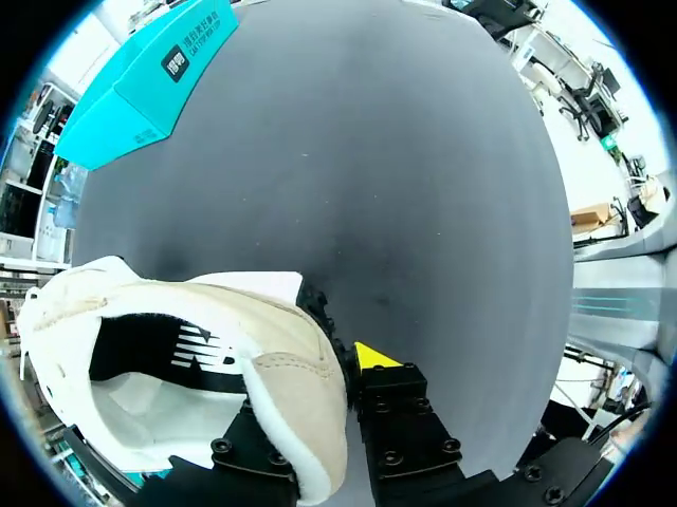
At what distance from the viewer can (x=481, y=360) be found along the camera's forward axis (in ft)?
0.68

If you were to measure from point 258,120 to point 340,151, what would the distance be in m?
0.11

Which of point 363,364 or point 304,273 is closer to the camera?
point 363,364

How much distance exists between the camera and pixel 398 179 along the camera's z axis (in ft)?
0.72

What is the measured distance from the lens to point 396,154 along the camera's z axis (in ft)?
0.73

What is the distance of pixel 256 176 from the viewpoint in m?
0.22

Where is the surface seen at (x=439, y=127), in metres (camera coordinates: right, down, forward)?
(0.129, -0.166, 0.225)

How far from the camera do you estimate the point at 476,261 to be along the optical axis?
0.21 m

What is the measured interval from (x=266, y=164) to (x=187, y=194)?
10.6cm

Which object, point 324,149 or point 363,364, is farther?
point 324,149

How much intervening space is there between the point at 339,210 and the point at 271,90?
0.20m

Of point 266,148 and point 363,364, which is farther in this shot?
point 266,148

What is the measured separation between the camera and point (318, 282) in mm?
212

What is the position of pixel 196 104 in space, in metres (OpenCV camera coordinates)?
(-0.217, -0.239, 0.230)

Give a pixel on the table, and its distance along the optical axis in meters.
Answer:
(423, 158), 0.221 meters

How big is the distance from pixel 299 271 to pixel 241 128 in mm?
193

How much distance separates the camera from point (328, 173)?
22.0 centimetres

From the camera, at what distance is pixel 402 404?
2.66 inches

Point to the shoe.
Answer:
(264, 317)
